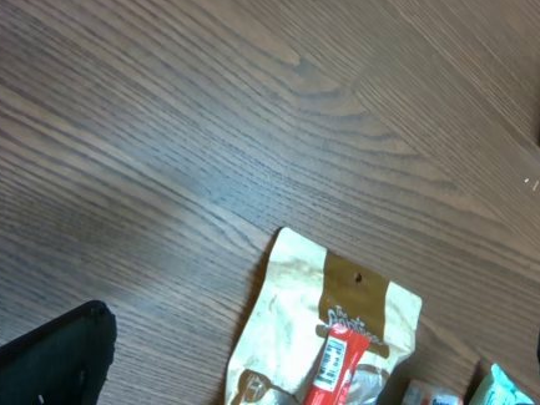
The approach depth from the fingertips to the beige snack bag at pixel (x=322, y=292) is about 0.151 m.
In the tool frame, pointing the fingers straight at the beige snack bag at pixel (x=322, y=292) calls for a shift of 0.001 m to the right and 0.123 m down.
